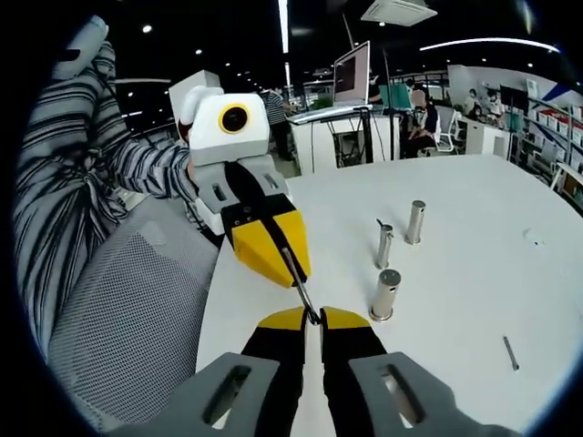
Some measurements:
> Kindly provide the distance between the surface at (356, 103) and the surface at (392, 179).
0.327 m
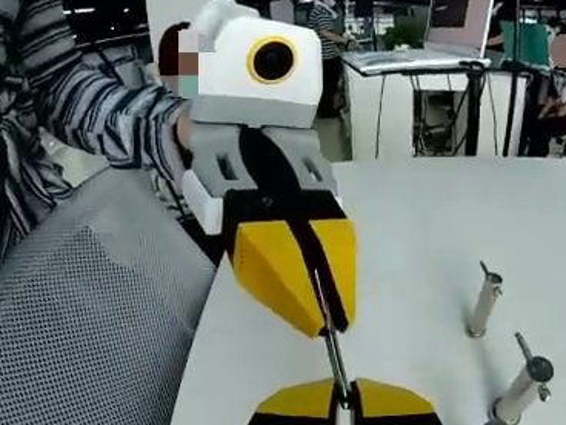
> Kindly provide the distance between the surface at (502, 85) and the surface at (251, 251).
2.025 m
